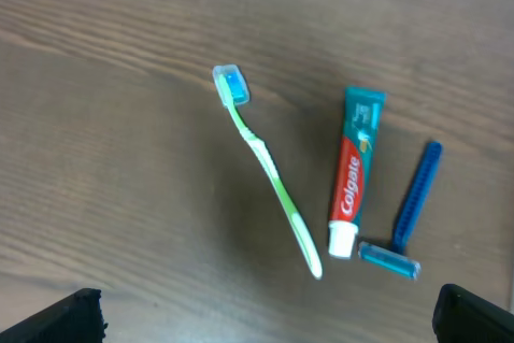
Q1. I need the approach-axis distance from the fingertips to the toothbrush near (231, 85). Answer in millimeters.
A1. Around 233 mm forward.

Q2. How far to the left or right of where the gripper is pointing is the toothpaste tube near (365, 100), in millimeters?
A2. For the toothpaste tube: 89 mm right.

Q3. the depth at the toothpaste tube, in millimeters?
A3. Its depth is about 300 mm.

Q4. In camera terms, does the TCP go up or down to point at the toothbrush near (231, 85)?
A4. I'd say up.

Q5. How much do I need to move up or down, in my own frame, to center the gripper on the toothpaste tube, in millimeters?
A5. 3 mm up in the wrist view.

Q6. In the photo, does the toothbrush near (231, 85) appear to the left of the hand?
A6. Yep.

